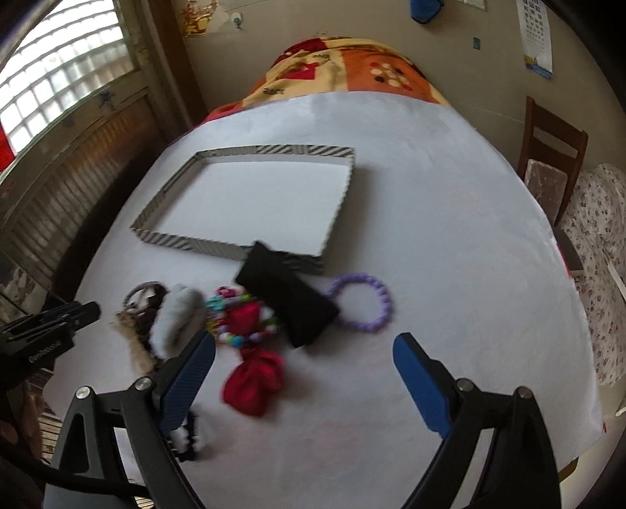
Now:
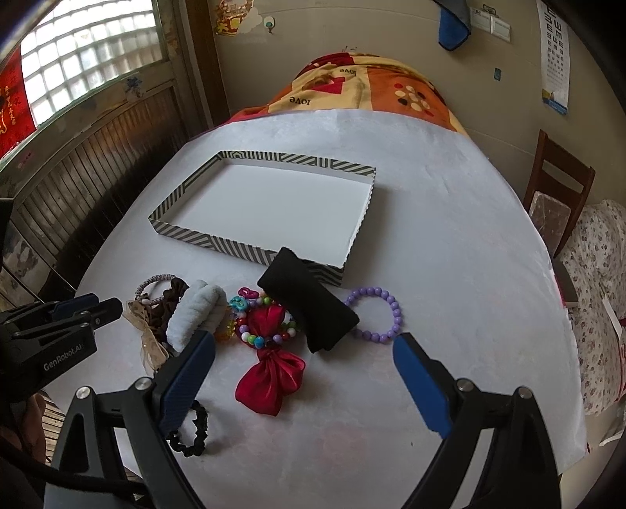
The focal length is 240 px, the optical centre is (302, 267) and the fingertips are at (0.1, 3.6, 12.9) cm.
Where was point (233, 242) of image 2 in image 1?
[210, 242]
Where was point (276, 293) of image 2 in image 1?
[253, 289]
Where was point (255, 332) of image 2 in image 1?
[236, 331]
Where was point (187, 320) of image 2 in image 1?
[169, 325]
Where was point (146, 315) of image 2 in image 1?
[134, 324]
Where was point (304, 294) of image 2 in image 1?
[279, 288]
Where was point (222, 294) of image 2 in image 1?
[201, 296]
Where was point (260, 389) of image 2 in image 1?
[245, 390]
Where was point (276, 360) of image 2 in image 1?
[257, 359]
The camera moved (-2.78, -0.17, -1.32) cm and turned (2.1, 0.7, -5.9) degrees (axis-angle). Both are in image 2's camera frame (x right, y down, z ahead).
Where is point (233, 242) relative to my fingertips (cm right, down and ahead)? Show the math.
Match in image 1: (210, 242)
Lens distortion: too large to triangulate
Estimated depth: about 28.5 cm
Right of the camera: about -8.5 cm
Down from the camera: about -3.0 cm
Offset = (right, down, depth) - fingertips = (-8.5, -3.0, 28.5) - (0.1, 3.6, 12.9) = (-8.6, -6.6, 15.6) cm
Would closing now pinch that exact spot? no
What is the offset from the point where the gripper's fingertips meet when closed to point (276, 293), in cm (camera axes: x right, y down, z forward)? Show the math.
Match in image 1: (253, 289)
Lens distortion: small
Corrected for the turn = (253, 289) rotated by (-2.1, -0.7, 5.9) degrees = (247, 293)
Parallax in x = 247 - 276 = -29 px
Pixels from centre = 247 - 302 = -55 px
Depth = (focal length * move right - pixels from centre * move ahead) / parallax = (240 * (-2.78) - (-55) * (-1.32)) / (-29) = (-667.2 - 72.6) / (-29) = -739.8 / (-29) = 25.5 cm
Right of the camera = (x - centre x) * depth / focal length = (276 - 302) * 25.5 / 240 = -2.8 cm
Down from the camera = (y - centre y) * depth / focal length = (293 - 267) * 25.5 / 240 = 2.8 cm
Offset = (right, down, depth) - fingertips = (-2.8, 2.8, 25.5) - (0.1, 3.6, 12.9) = (-2.9, -0.8, 12.6) cm
Would closing now pinch that exact spot? no
